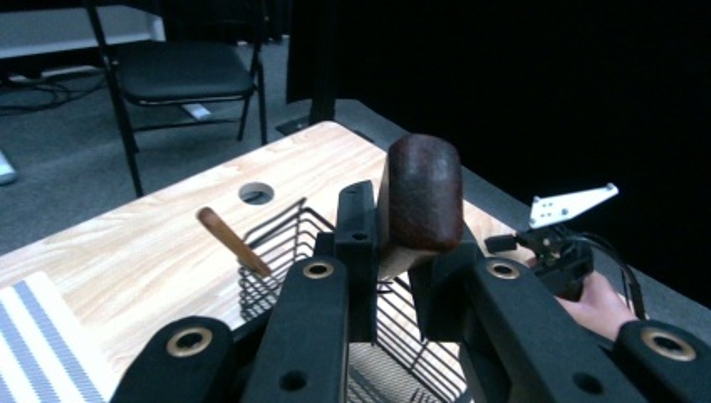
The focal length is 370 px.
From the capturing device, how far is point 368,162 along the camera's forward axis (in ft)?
2.086

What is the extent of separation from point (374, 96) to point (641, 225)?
1150mm

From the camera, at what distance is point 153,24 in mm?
1648

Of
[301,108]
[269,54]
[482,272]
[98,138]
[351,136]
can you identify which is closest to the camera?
[482,272]

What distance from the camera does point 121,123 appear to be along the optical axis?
42.06 inches

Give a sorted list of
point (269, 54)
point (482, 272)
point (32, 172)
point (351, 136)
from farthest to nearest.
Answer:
point (269, 54) → point (32, 172) → point (351, 136) → point (482, 272)

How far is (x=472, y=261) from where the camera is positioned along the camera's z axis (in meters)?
0.077

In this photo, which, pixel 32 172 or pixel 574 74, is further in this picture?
pixel 32 172

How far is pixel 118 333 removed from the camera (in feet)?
1.142

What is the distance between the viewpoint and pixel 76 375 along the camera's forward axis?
0.316 metres

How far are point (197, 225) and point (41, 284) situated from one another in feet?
0.529

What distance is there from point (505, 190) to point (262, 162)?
1144 millimetres

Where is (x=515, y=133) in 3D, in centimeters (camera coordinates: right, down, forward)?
(58.2, -24.9, 132.0)

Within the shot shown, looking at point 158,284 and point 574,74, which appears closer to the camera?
point 158,284

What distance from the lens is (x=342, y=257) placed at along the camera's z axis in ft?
0.264

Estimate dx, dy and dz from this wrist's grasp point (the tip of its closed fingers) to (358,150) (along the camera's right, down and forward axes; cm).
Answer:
(-0.5, -10.0, 54.3)

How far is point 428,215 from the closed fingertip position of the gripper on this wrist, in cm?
4.9

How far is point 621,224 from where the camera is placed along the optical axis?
3.940 ft

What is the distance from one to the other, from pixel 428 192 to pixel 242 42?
8.369 ft

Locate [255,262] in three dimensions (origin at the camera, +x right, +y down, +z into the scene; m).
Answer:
(-0.075, 0.046, 0.273)

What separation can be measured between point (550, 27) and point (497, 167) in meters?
0.511

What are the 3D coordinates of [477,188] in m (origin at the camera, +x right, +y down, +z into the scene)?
(0.505, -0.054, 1.513)

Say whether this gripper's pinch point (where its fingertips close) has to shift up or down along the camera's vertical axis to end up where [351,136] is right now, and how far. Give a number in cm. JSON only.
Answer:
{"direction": "up", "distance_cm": 12.9}

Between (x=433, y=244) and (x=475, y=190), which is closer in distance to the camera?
(x=433, y=244)

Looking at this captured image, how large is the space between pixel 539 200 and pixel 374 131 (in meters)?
1.343

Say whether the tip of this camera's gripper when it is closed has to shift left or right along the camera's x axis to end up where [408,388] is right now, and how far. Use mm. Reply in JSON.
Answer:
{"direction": "right", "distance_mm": 42}

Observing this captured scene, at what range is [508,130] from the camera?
1330 mm
